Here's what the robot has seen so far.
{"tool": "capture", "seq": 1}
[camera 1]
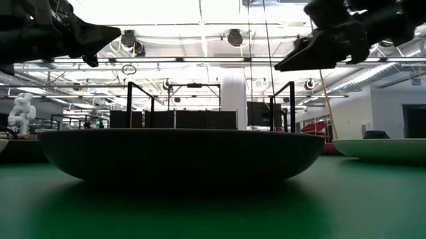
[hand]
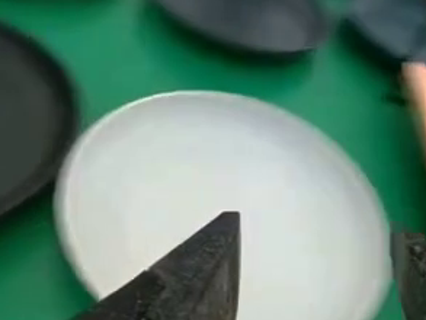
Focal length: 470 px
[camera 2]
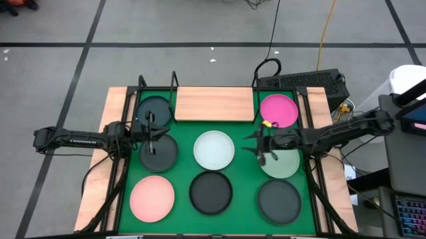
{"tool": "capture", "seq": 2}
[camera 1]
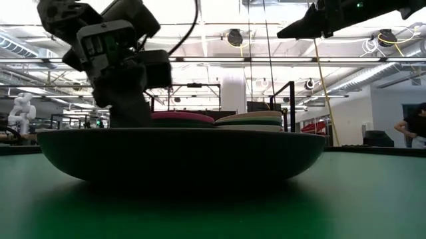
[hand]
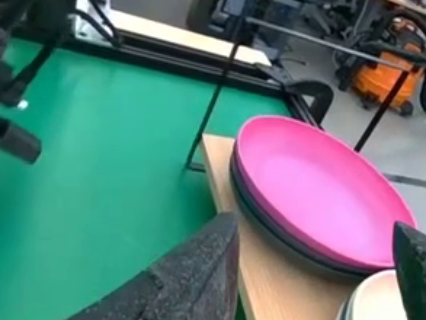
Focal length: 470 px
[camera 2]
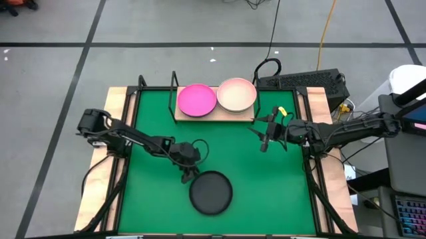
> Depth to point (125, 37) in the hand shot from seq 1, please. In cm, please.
39.8cm
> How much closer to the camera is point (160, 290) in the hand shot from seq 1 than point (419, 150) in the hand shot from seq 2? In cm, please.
282.4cm
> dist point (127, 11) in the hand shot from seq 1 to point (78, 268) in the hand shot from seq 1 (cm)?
26.4cm
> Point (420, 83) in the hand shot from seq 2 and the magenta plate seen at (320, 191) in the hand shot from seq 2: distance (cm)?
323.5cm
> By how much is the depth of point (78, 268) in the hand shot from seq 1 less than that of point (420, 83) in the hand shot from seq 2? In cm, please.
305.1cm
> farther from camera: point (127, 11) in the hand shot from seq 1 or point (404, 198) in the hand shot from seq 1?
point (127, 11) in the hand shot from seq 1
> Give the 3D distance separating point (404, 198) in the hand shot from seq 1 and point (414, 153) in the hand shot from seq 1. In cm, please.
6.3cm
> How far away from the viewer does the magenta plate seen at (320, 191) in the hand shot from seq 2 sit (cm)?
44.2cm
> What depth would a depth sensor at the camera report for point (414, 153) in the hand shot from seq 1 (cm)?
39.7cm
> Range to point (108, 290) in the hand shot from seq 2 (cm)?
36.7cm
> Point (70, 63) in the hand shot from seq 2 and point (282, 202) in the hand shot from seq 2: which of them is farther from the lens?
point (70, 63) in the hand shot from seq 2
